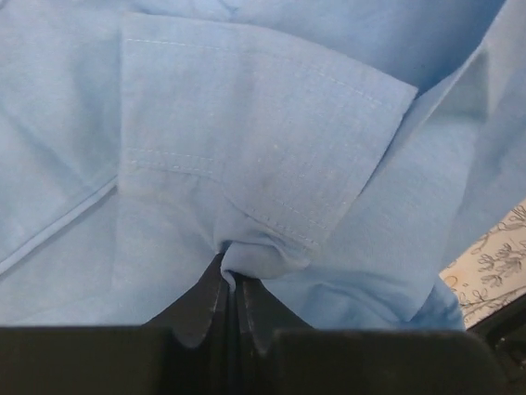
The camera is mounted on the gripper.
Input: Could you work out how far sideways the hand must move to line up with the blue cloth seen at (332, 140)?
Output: It's 3.2 centimeters to the right.
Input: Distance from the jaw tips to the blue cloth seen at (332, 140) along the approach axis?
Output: It's 1.3 centimeters.
